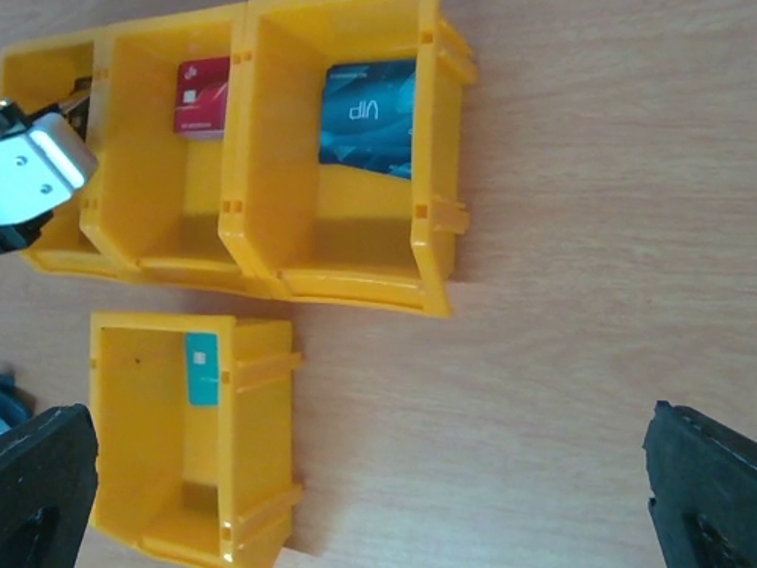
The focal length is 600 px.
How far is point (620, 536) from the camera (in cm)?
31.6
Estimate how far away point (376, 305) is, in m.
0.350
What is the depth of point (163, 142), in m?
0.442
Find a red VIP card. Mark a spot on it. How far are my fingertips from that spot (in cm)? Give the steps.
Where the fingertips would meet: pixel (369, 438), depth: about 9.5 cm
Red VIP card: pixel (198, 104), depth: about 43.8 cm
Forward = object depth - fingertip depth = 43.8 - 9.5 = 34.3 cm
Right of the fingertips: about -12.3 cm
Down from the fingertips: about -12.3 cm
Distance = sqrt(forward^2 + right^2 + down^2) = sqrt(34.3^2 + (-12.3)^2 + (-12.3)^2) = 38.5 cm
